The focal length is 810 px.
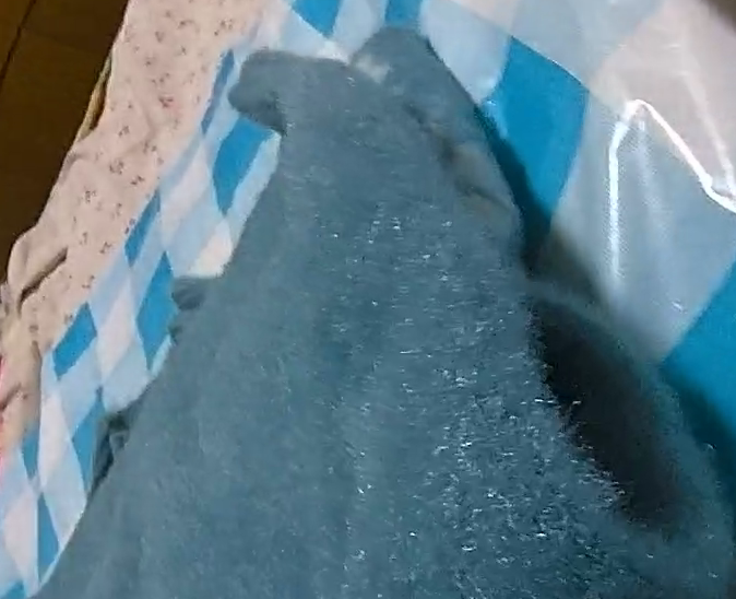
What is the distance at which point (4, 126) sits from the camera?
2104mm

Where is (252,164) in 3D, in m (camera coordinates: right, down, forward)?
(-0.057, -0.068, 0.405)

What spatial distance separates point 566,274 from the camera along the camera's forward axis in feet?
0.611

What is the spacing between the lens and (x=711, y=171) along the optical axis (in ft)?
0.502

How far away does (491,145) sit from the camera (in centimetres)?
22.4

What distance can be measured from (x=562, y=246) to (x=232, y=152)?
0.282 meters

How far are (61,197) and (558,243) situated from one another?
2.624 feet

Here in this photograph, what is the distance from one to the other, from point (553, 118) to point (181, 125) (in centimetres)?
49.7

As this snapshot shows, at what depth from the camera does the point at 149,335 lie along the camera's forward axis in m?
0.468

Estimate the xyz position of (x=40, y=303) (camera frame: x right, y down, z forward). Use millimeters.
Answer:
(-326, -4, 776)

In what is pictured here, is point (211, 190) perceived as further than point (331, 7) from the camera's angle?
Yes

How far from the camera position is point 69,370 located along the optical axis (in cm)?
57.3

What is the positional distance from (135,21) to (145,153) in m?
0.231

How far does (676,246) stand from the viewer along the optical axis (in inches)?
6.20

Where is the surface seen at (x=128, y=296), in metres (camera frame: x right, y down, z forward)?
(-0.158, -0.005, 0.526)

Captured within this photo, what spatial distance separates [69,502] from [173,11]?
1.647ft

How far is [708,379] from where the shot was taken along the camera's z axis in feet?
0.469

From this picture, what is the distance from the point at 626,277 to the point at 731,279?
0.029 meters

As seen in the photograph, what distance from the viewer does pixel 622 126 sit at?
179mm
